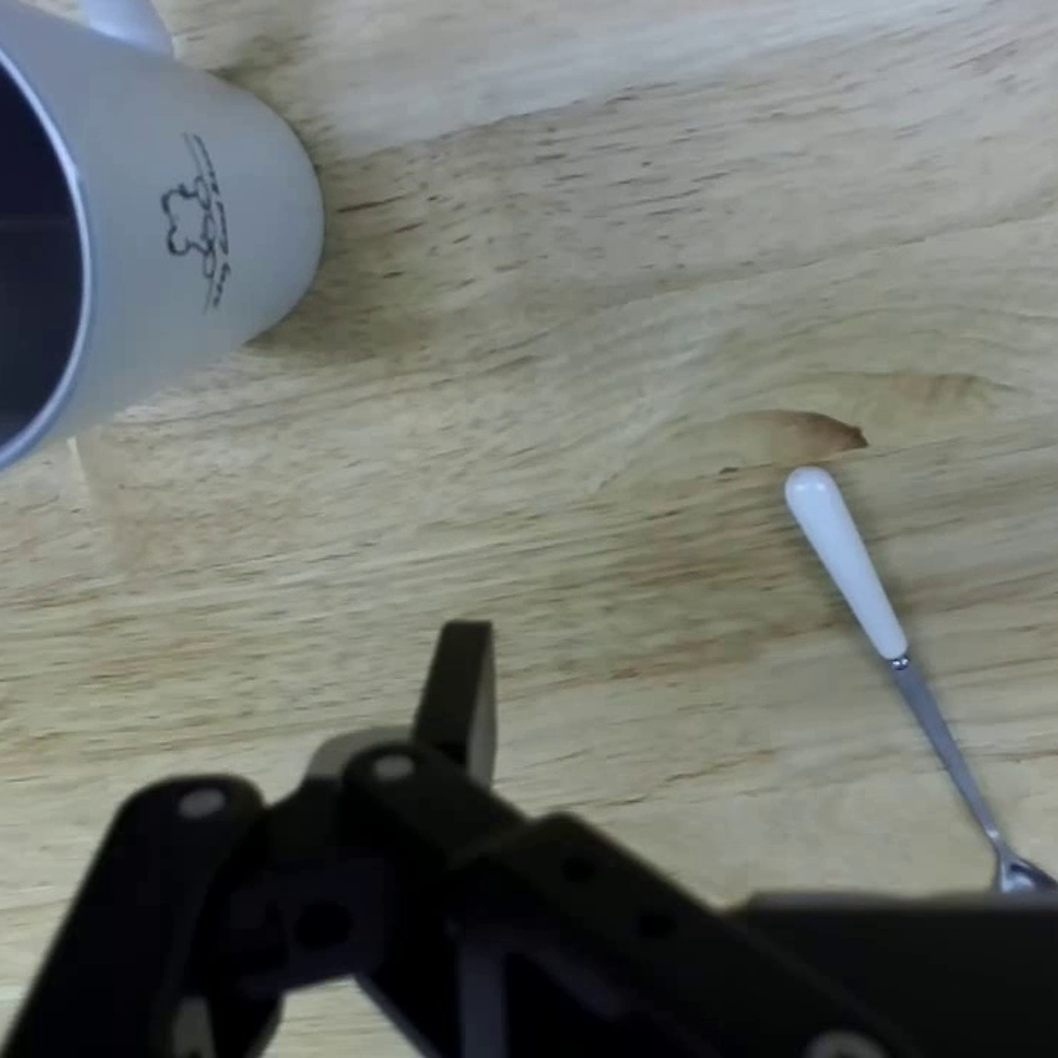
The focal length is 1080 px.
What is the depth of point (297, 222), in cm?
26.5
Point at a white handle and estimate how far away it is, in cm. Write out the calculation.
Pixel: (814, 497)
Endpoints: (799, 469), (894, 659)
Size in the image = sqrt((894 - 799)**2 + (659 - 469)**2) = 212 px
Physical size ~ 6.1 cm
Depth = focal length * physical size / size in the image = 1080 * 6.1 / 212 = 31.1 cm
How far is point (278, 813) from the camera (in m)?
0.114
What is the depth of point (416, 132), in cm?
27.7
